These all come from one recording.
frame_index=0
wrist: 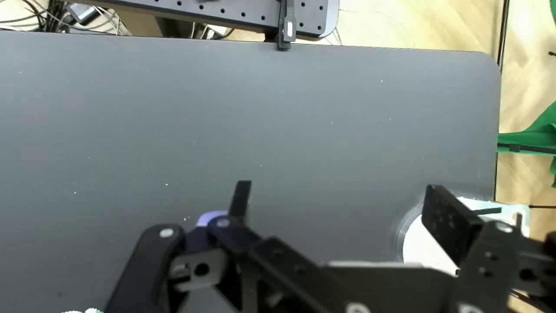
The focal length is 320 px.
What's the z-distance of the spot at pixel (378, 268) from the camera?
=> 96 mm
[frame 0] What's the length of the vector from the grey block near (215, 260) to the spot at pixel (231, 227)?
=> 13 mm
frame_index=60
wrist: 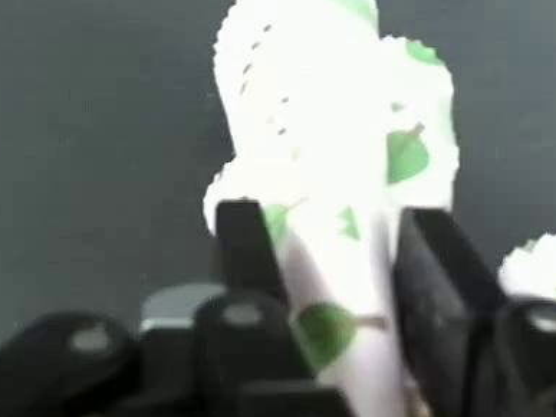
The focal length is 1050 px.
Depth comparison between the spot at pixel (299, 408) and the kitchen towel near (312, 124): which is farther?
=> the kitchen towel near (312, 124)
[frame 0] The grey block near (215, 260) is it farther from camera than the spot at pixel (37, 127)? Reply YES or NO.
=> NO
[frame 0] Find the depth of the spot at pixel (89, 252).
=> 460 mm
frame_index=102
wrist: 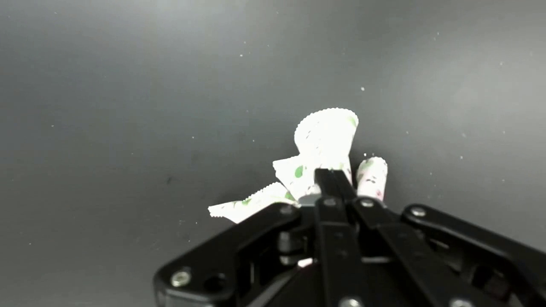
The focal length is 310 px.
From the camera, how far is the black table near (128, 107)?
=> 343 mm
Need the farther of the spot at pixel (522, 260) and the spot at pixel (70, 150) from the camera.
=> the spot at pixel (70, 150)
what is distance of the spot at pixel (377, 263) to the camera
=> 97 mm
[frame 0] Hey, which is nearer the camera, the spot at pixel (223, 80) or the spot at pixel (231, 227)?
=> the spot at pixel (231, 227)
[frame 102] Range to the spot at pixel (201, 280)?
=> 85 mm
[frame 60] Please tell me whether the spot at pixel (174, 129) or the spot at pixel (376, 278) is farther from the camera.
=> the spot at pixel (174, 129)
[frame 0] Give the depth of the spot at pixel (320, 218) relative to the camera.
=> 541 mm
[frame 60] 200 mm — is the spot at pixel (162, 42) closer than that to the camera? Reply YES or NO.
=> NO
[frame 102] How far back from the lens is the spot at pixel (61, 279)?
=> 370 mm
